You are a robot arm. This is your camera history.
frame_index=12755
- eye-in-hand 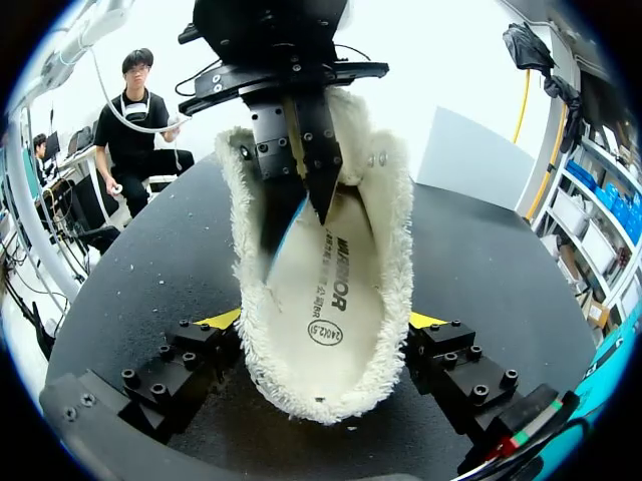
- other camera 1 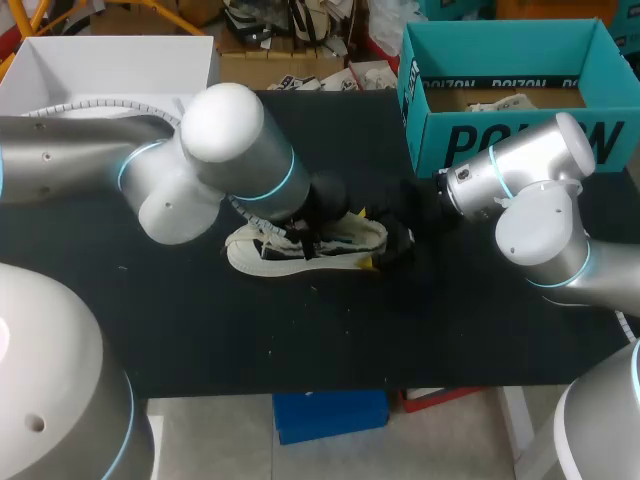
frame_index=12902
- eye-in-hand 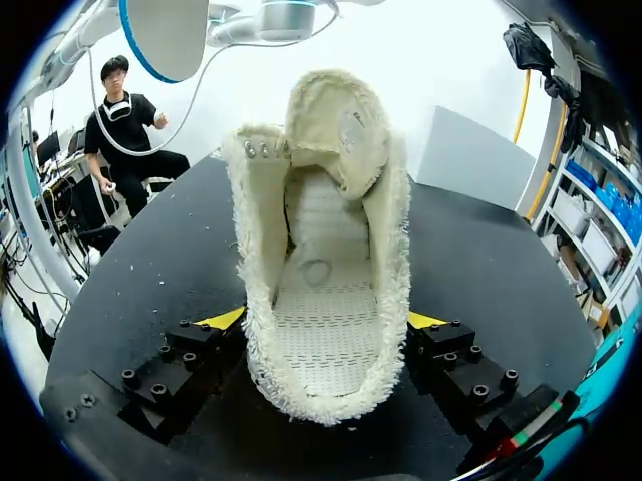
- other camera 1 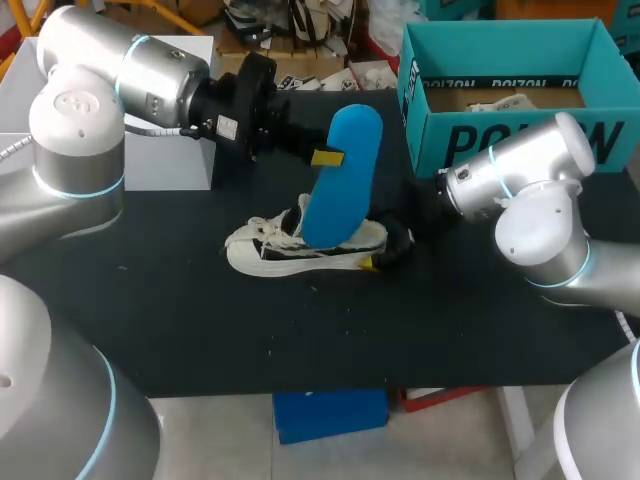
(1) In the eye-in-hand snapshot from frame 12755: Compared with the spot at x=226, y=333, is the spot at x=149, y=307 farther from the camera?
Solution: Yes.
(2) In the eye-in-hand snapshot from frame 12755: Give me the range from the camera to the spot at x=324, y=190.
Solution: Looks like 120 mm.
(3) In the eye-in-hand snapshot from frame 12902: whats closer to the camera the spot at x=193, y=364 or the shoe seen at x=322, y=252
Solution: The spot at x=193, y=364 is closer to the camera.
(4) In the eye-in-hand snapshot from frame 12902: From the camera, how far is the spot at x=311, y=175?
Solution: The depth is 163 mm.
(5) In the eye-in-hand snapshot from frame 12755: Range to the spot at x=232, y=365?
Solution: 78 mm or so.
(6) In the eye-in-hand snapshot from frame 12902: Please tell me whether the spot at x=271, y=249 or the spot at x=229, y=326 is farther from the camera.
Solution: The more distant is the spot at x=271, y=249.
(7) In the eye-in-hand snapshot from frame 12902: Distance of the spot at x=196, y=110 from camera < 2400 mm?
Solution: Yes.
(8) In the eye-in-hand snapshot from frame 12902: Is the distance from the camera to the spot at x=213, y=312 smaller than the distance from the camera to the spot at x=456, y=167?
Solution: Yes.
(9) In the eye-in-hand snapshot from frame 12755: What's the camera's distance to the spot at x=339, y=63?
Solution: The spot at x=339, y=63 sits about 97 mm away.
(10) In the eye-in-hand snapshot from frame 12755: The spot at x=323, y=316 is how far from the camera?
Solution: Somewhere near 89 mm.
